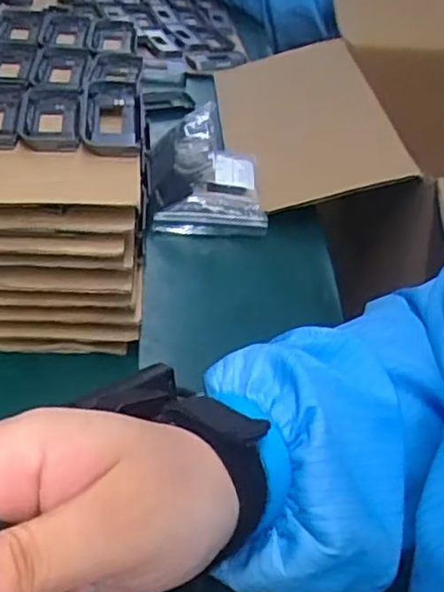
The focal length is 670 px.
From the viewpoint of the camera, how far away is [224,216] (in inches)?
21.59

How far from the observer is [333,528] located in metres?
0.262

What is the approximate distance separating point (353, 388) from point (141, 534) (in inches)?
5.39

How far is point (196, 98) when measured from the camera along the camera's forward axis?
75.6 cm

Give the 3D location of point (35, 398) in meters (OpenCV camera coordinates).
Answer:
(-0.117, 0.064, 0.419)

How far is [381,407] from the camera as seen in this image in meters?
0.312

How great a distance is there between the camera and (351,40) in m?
0.782

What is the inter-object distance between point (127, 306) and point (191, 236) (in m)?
0.145

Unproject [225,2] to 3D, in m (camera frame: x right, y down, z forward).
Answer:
(0.004, -0.409, 0.938)

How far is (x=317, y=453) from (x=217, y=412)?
0.042 m

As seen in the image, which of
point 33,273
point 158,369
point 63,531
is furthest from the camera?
point 33,273

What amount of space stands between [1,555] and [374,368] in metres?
0.199

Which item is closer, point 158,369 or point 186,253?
point 158,369

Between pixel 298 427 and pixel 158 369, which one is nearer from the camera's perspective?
pixel 298 427

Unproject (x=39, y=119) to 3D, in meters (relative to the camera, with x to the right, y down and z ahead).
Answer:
(-0.122, -0.118, 0.448)

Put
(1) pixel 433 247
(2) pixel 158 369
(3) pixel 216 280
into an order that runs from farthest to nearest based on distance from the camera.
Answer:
(1) pixel 433 247, (3) pixel 216 280, (2) pixel 158 369

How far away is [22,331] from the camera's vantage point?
42.2 centimetres

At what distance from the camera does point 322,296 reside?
1.667 feet

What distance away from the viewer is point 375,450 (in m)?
0.307

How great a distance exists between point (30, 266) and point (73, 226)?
0.037 meters

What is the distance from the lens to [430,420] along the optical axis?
1.118ft

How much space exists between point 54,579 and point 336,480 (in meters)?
0.119
